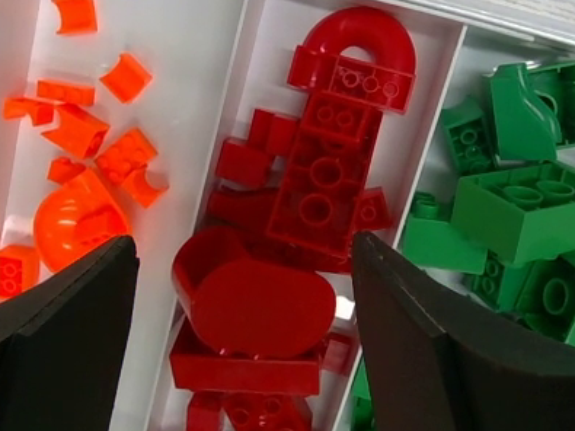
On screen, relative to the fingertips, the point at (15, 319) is lower.
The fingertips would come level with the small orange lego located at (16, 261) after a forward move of 6 centimeters.
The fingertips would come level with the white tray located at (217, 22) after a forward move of 13 centimeters.
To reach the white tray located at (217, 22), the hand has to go left.
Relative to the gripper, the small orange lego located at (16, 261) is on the left.
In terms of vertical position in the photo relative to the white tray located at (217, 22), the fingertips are further down.
